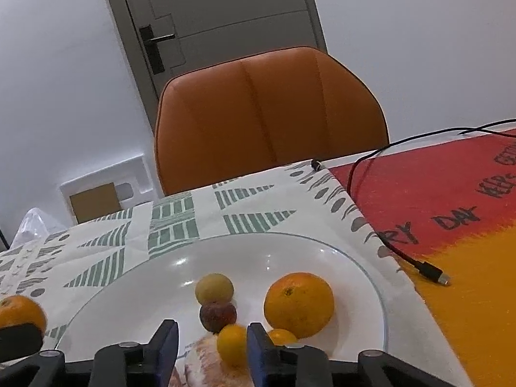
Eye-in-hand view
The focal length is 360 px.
Since the small orange fruit at (301,302) won't move, the white plate at (158,289) must go to the right in the image to meet it.
For the white plate at (158,289) to end up where the yellow fruit at (231,341) is, the camera-frame move is 5.2 cm right, 1.8 cm down and 8.6 cm back.
